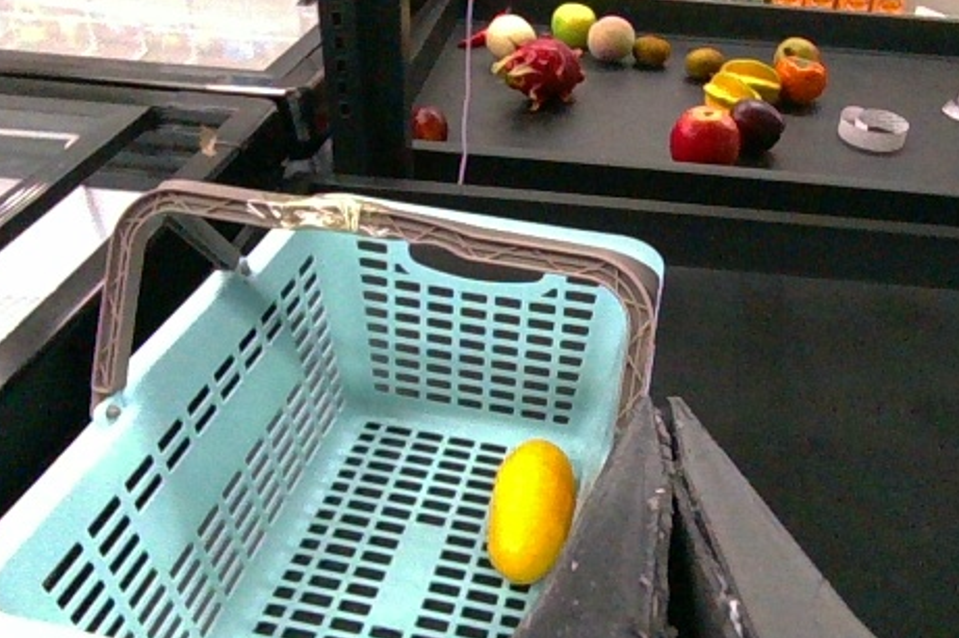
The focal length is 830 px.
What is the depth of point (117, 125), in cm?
83.6
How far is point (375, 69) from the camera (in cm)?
88.8
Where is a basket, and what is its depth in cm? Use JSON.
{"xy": [246, 562], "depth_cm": 56.7}
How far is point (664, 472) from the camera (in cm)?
8.3
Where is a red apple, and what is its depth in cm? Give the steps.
Location: (704, 136)
Edge pixels: (670, 135), (739, 135)
Size in pixels = 739 - 670 = 69 px
Real size ≈ 9.3 cm
Distance from the camera = focal length · real size / size in pixels = 830 · 9.3 / 69 = 111.9 cm
